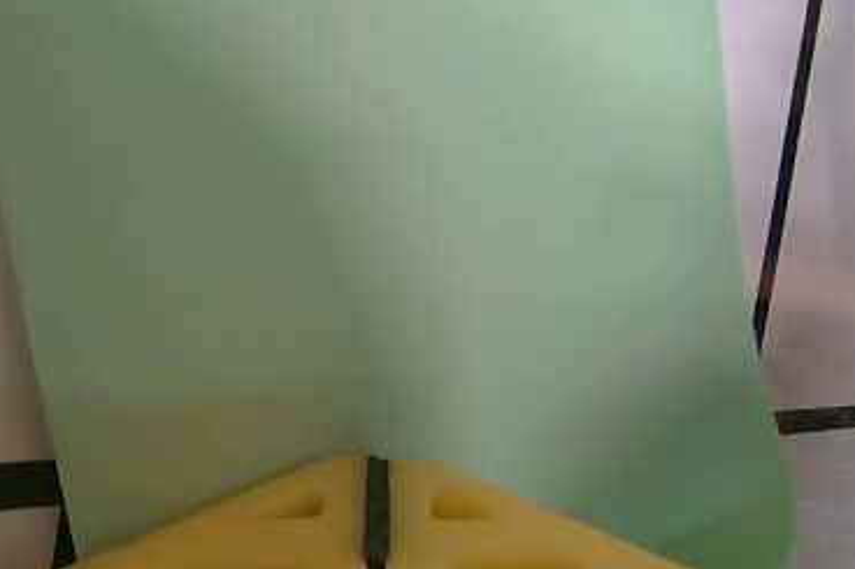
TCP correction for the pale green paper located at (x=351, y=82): Left 0.3 centimeters; up 4.1 centimeters.
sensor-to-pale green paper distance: 8.8 centimeters.
